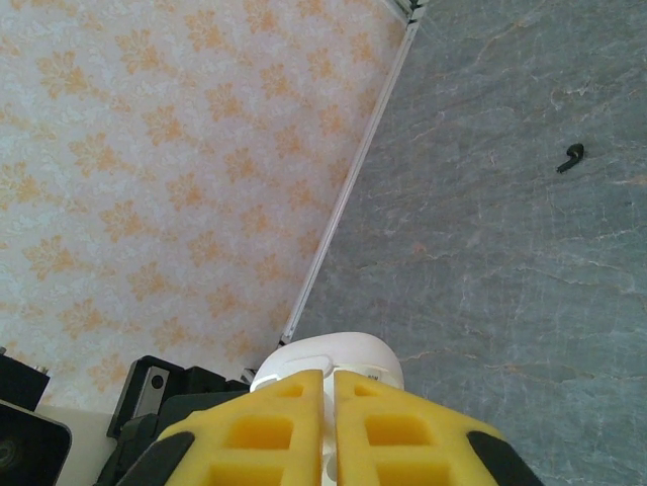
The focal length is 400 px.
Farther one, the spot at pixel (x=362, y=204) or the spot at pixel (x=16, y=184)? spot at pixel (x=362, y=204)
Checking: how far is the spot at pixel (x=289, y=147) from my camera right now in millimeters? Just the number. 663
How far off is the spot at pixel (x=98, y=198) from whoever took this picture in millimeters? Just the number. 514
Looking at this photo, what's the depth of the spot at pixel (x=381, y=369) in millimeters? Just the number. 106
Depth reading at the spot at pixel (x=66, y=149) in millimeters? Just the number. 481
